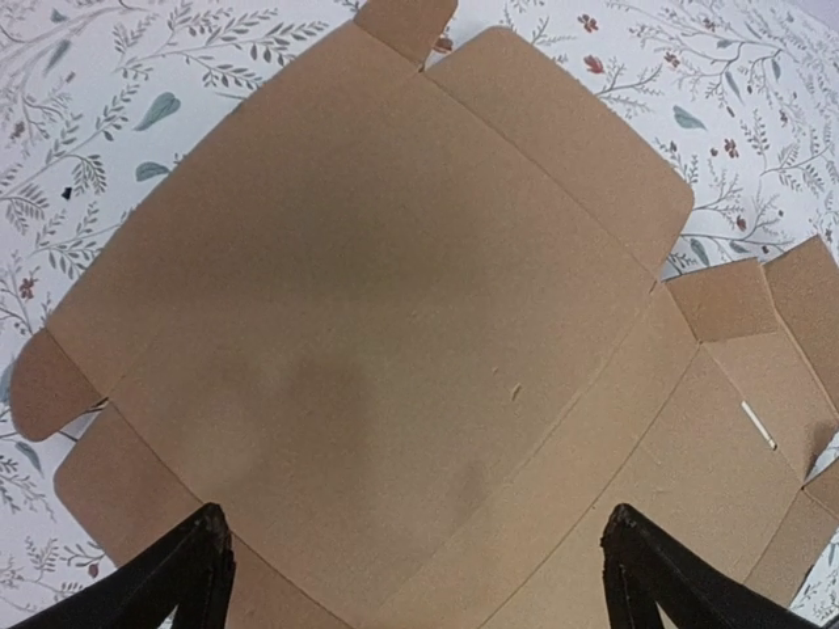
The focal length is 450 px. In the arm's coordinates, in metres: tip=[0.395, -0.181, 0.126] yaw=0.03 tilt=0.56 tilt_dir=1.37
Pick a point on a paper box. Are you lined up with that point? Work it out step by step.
Paper box: at (386, 330)
Spot straight below the gripper: (382, 440)
Offset right in the image ≈ 0.003 m
Offset up in the image ≈ 0.055 m
Image right, in the arm's axes = (cos(yaw), sin(yaw)) = (cos(0.03), sin(0.03)) = (1.000, 0.030)
Image up, in the arm's axes = (-sin(yaw), cos(yaw)) = (-0.030, 1.000)
Move = offset right × image right + offset up × image up = 0.003 × (1.000, 0.030) + 0.055 × (-0.030, 1.000) = (0.001, 0.055) m
New position = tip + move = (0.395, -0.181) + (0.001, 0.055) = (0.396, -0.126) m
Distance to move = √(0.001² + 0.055²) = 0.055 m
Lined up (within 0.02 m)? 0.055 ≥ 0.02, so no
